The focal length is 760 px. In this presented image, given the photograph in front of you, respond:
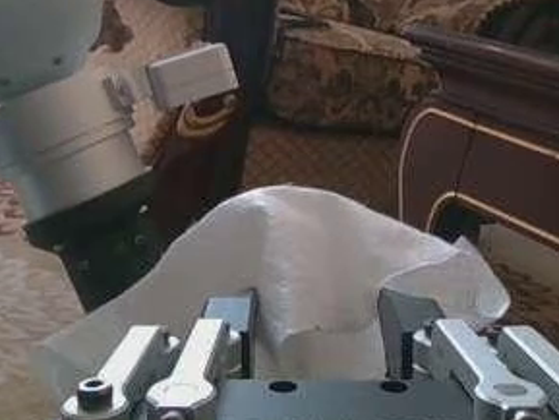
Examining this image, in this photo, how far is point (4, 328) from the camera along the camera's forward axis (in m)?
1.047

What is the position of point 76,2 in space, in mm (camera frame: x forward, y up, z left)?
(336, 94, 92)

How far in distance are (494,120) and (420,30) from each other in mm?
157

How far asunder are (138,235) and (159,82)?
0.242ft

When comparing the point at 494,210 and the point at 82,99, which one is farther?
the point at 494,210

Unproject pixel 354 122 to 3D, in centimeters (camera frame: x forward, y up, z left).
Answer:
(148.8, 17.4, -14.9)

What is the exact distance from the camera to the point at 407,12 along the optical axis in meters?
1.874

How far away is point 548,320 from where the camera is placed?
149.5 centimetres

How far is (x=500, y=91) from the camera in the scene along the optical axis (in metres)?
0.909

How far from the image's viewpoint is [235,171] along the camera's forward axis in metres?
1.421

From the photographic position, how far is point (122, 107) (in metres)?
0.355

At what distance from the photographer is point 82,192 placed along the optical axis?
345 mm

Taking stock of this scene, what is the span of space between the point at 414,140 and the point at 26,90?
0.755 metres

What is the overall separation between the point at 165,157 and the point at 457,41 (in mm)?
586

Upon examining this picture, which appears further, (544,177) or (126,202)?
(544,177)

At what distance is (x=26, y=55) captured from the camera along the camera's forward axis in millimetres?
328
